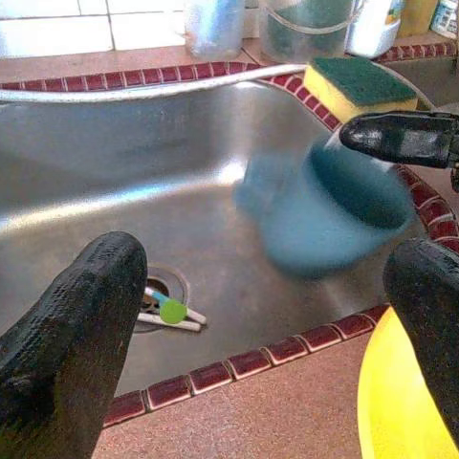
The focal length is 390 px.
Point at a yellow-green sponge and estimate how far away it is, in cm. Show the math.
Pixel: (352, 86)
Edges: (309, 91), (410, 88)
Size in pixels = sqrt((410 - 309)**2 + (91 - 88)**2) = 101 px
Physical size ~ 9.4 cm
Depth = focal length * physical size / size in pixels = 390 * 9.4 / 101 = 36.3 cm
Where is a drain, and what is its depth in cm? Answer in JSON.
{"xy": [163, 279], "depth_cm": 40.1}
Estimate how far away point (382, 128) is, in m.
0.232
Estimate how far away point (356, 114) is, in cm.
33.2
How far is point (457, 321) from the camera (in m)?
0.073
